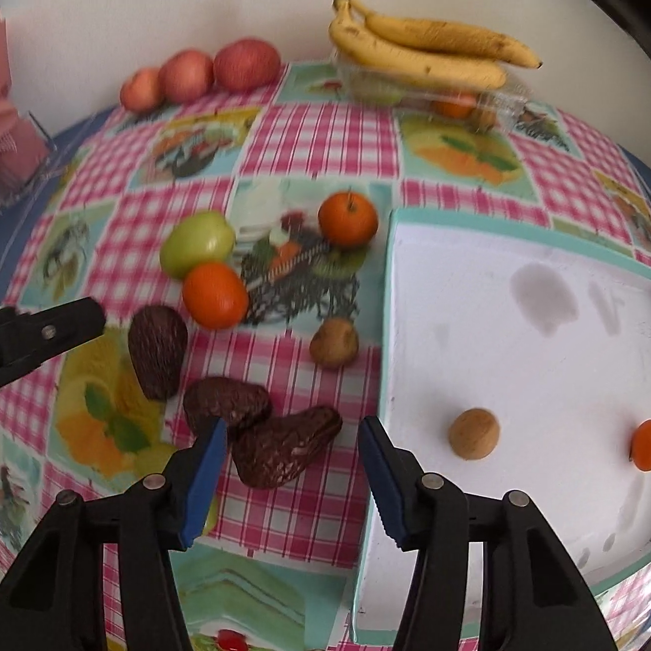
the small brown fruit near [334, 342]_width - 0.025m
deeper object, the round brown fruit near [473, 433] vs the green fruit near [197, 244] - the green fruit
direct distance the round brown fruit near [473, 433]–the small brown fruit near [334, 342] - 0.082m
